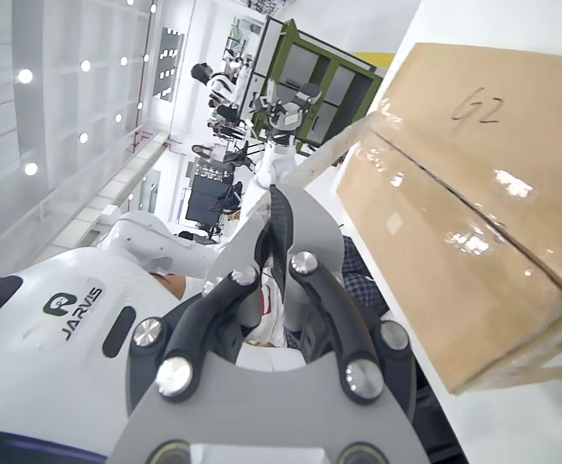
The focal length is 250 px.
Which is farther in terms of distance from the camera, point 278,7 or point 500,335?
point 278,7

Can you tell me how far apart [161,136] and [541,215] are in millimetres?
6992

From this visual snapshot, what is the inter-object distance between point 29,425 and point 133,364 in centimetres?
31.4

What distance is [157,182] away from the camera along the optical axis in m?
5.815

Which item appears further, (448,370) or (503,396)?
(503,396)

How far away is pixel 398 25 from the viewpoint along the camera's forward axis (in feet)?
5.074

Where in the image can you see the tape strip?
(321, 155)

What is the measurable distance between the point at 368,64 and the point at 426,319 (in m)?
1.777

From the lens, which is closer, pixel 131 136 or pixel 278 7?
pixel 278 7

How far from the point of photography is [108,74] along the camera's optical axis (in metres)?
4.602

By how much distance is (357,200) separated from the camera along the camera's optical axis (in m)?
0.364

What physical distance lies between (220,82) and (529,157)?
10.735ft

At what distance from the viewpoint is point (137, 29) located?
16.050 ft

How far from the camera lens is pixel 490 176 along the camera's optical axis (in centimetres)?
18.8

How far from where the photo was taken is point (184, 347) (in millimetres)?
67

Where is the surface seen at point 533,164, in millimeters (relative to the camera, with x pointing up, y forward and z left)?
(45, 160, -174)

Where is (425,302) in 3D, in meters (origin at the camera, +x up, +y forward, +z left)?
(-0.066, 0.236, -0.131)

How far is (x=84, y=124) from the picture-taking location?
14.639 ft
